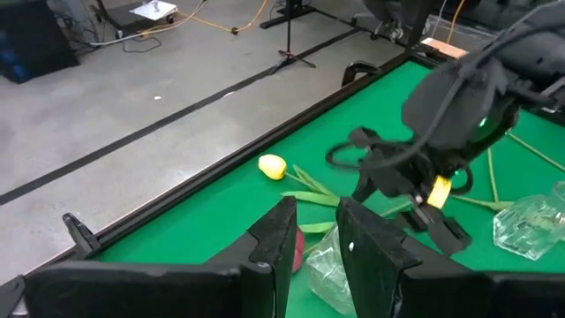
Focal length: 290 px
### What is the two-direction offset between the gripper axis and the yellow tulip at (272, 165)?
left by 3.1 centimeters and down by 10.2 centimeters

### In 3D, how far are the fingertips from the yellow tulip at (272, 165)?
approximately 33.8 centimeters

